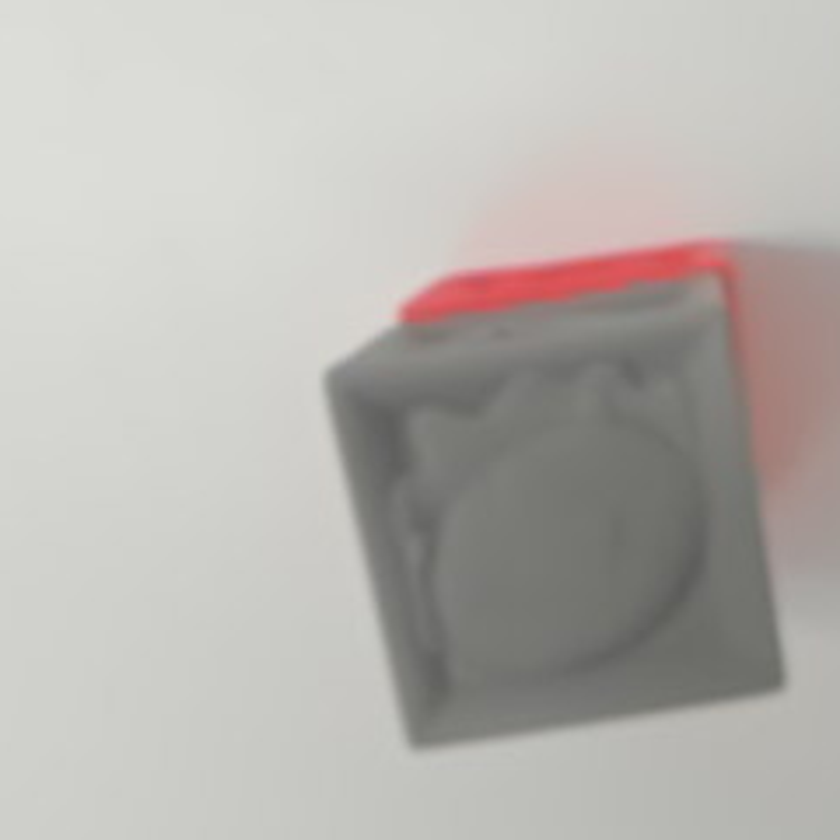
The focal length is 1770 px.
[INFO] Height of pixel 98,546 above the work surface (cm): 0
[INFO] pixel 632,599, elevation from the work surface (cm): 11
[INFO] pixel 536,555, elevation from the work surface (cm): 11
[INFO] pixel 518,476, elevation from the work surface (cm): 11
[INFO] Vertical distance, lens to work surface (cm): 34
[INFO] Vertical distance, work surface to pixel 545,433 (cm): 10
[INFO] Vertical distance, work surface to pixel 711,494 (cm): 11
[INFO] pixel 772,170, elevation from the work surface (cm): 0
